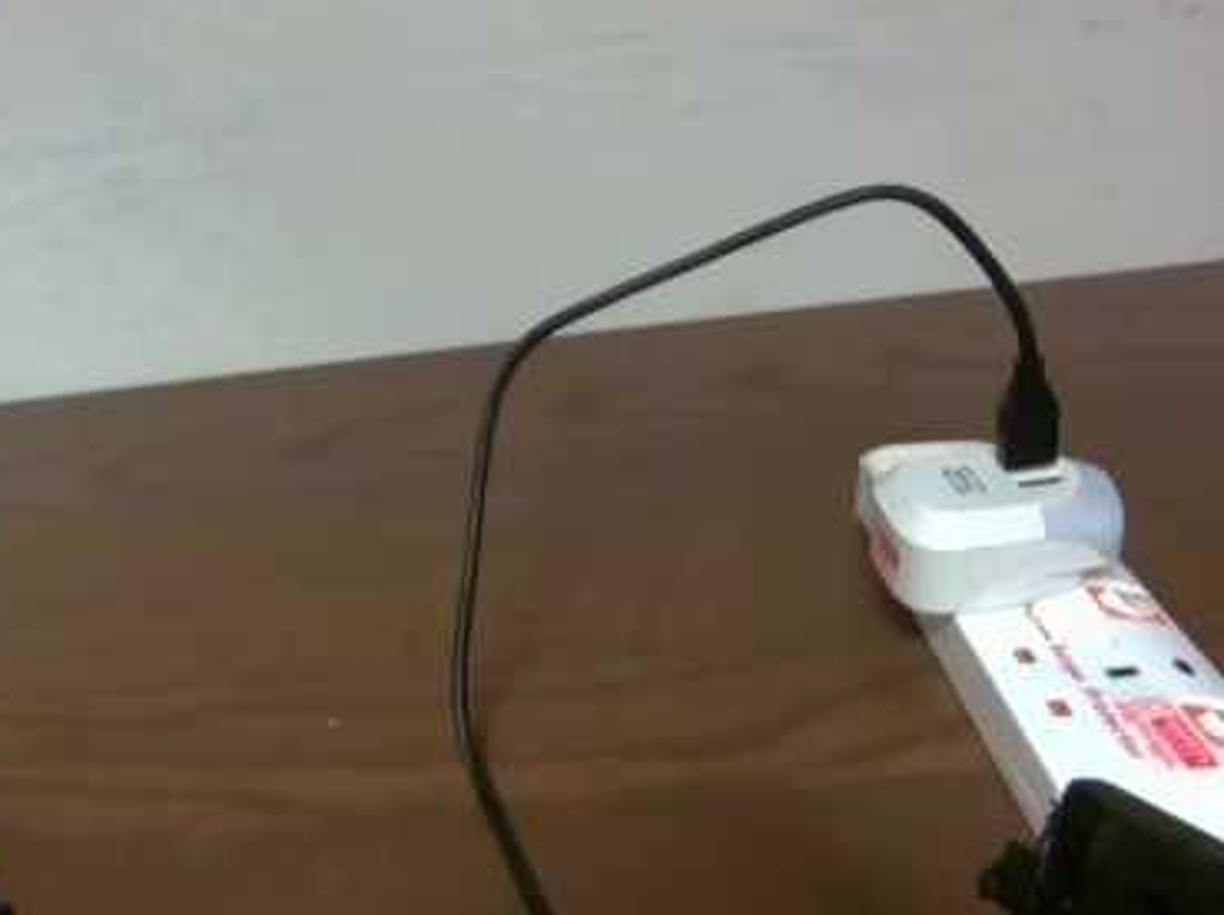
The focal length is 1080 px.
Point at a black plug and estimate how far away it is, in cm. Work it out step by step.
Location: (1029, 412)
Edges: (1028, 359), (1028, 469)
Size in pixels = 469 - 359 = 110 px
Physical size ≈ 3.4 cm
Distance = focal length · physical size / size in pixels = 1080 · 3.4 / 110 = 33.4 cm
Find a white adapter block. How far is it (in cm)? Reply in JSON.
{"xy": [1096, 694], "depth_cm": 29.7}
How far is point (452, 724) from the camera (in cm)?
35.6
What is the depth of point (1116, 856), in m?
0.084
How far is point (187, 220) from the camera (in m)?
0.586
